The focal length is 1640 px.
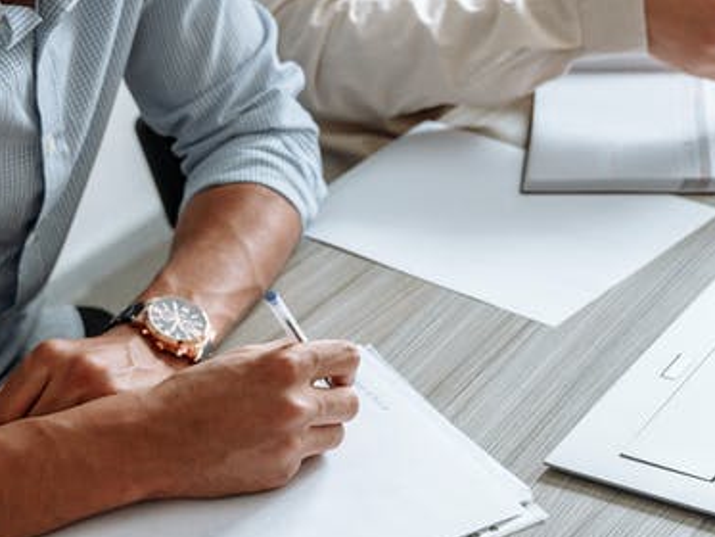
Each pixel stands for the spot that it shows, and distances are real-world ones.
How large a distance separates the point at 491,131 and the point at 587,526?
0.57 metres

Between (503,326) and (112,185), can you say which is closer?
(503,326)

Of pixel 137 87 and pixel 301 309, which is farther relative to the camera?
pixel 137 87

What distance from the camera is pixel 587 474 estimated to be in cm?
105

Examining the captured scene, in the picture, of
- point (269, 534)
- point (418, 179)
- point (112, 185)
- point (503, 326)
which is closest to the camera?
point (269, 534)

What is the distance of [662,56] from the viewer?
4.96 feet

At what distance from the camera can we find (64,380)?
3.69ft

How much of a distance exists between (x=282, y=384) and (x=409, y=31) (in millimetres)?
574

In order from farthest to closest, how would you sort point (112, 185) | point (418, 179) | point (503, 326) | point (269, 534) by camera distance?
point (112, 185)
point (418, 179)
point (503, 326)
point (269, 534)

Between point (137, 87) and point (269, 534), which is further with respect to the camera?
point (137, 87)

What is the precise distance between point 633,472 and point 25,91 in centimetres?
55

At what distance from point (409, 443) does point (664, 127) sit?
0.50 meters

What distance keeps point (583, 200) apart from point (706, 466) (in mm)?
382

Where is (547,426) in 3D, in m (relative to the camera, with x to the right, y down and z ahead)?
(0.13, 0.11, 1.10)

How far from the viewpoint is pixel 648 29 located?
150cm

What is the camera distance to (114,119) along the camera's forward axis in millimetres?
2717

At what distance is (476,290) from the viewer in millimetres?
1258

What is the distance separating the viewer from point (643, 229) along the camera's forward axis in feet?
4.35

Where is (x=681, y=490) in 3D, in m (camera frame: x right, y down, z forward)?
(0.20, 0.14, 1.03)

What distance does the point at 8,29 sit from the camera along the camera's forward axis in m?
1.22

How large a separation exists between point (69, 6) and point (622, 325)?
0.49m

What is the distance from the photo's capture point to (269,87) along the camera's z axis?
58.6 inches

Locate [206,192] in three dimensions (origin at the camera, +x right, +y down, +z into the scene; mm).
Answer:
(-125, -64, 1396)
